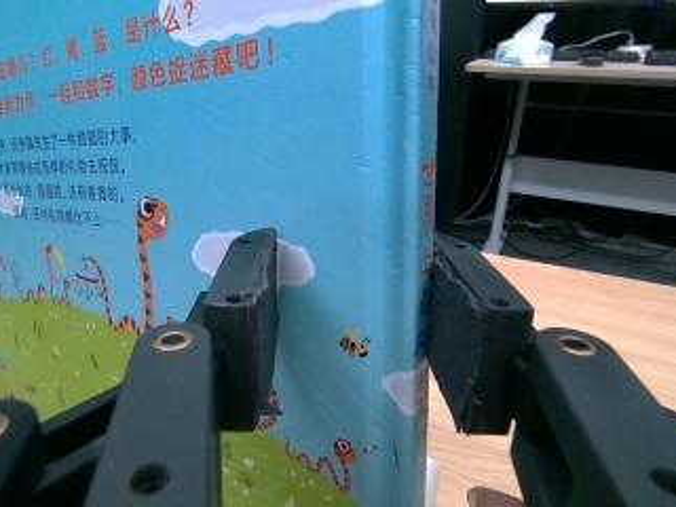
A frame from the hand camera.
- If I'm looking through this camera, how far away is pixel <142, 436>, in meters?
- 0.051m
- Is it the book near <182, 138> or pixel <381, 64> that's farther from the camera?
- the book near <182, 138>
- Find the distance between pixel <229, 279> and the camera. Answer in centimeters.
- 7.9cm
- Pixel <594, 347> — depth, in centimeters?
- 7.3cm
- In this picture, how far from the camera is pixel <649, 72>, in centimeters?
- 120.7cm
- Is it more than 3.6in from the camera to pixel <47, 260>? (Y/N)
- Y
